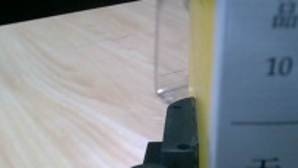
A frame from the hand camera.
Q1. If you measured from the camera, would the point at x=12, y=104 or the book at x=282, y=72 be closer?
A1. book at x=282, y=72

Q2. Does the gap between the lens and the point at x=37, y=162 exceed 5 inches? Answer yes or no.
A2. Yes

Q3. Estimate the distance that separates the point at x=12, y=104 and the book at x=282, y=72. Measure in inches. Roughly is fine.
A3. 15

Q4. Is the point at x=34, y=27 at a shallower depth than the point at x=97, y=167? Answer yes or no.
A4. No

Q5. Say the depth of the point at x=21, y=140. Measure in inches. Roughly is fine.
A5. 12

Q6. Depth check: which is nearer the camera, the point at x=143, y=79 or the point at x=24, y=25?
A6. point at x=143, y=79

